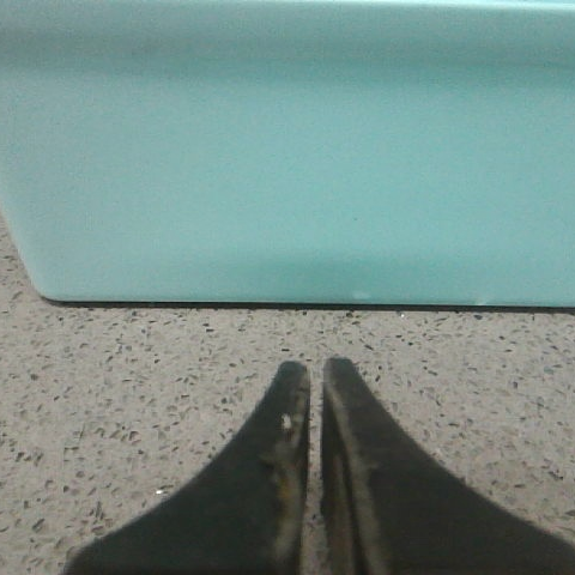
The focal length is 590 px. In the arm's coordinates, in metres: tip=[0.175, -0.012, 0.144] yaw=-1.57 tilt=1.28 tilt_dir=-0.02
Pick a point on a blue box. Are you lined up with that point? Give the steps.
Blue box: at (327, 155)
Spot straight below the gripper: (294, 544)
Gap right in the picture ≈ 0.002 m
Gap up in the picture ≈ 0.080 m
Picture right, in the arm's axes = (cos(yaw), sin(yaw)) = (cos(-1.57), sin(-1.57)) = (0.001, -1.000)
Picture up, in the arm's axes = (-sin(yaw), cos(yaw)) = (1.000, 0.001)
Move = gap right × picture right + gap up × picture up = 0.002 × (0.001, -1.000) + 0.080 × (1.000, 0.001) = (0.080, -0.002) m
Target = tip + move = (0.175, -0.012) + (0.080, -0.002) = (0.255, -0.014) m
Distance to move = √(0.080² + (-0.002)²) = 0.080 m
Lined up (within 0.02 m)? 0.080 ≥ 0.02, so no
